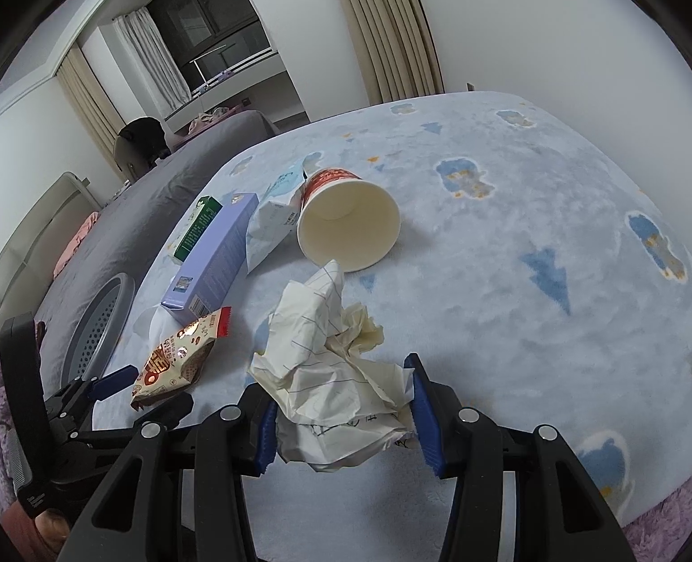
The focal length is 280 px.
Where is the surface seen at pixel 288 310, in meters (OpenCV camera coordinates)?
(-0.022, 0.011, 0.105)

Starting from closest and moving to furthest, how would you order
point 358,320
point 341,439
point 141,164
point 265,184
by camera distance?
point 341,439, point 358,320, point 265,184, point 141,164

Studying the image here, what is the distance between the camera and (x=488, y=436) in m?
0.061

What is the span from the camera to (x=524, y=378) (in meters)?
0.121

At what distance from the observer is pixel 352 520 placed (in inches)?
4.02

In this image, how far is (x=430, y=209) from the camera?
231mm

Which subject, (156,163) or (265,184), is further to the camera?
(156,163)

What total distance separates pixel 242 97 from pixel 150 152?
1.121 metres

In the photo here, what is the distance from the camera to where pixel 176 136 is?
7.151ft

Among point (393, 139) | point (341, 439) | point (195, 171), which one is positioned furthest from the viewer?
point (195, 171)

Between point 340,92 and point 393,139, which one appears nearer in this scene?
point 393,139

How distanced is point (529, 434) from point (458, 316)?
0.101m

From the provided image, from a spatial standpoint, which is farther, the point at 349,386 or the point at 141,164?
the point at 141,164

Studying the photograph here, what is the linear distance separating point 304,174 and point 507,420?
0.702ft

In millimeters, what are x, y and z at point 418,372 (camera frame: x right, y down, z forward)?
(28, 35, 100)

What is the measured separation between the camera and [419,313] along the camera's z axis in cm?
17.1

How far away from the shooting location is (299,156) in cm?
42.1

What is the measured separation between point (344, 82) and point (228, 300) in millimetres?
2052

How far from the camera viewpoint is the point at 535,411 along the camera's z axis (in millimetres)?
108

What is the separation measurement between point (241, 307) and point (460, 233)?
0.638ft

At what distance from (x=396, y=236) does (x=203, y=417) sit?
7.88 inches

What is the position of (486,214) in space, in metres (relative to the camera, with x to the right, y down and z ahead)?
(0.118, -0.057, 0.207)

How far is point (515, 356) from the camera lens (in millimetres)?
131
